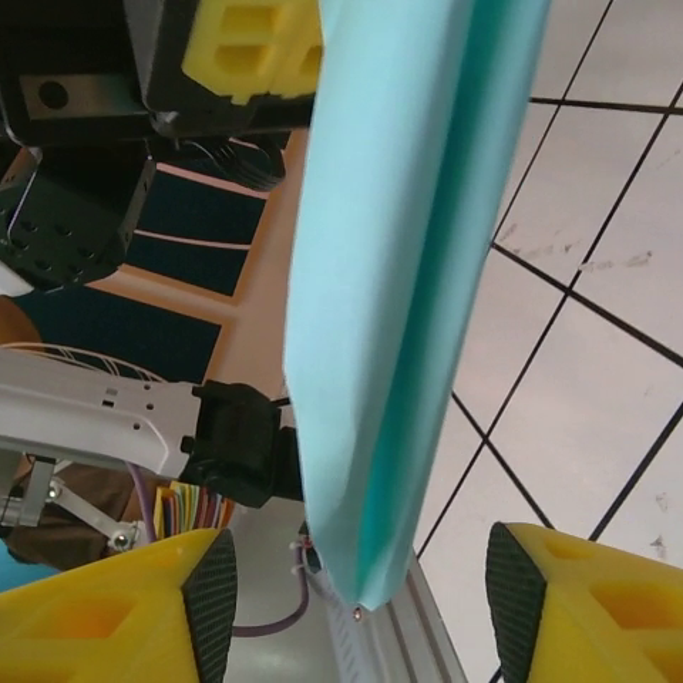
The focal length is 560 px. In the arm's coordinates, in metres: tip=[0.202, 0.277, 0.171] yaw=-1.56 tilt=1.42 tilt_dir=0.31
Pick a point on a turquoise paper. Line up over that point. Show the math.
Turquoise paper: pixel (424, 86)
Where the gripper would land: (362, 554)
Error right in the picture ≈ 0.062 m
Error up in the picture ≈ 0.025 m
Picture right, in the arm's axes = (cos(yaw), sin(yaw)) = (cos(-1.56), sin(-1.56)) = (0.011, -1.000)
Picture up, in the arm's axes = (-sin(yaw), cos(yaw)) = (1.000, 0.011)
Move = error right · picture right + error up · picture up = 0.062 · (0.011, -1.000) + 0.025 · (1.000, 0.011) = (0.026, -0.062) m
Goal = tip + move = (0.202, 0.277) + (0.026, -0.062) = (0.228, 0.215) m
Length of the move = √(0.026² + (-0.062)²) = 0.067 m
Already lined up (within 0.02 m)? 0.067 ≥ 0.02, so no
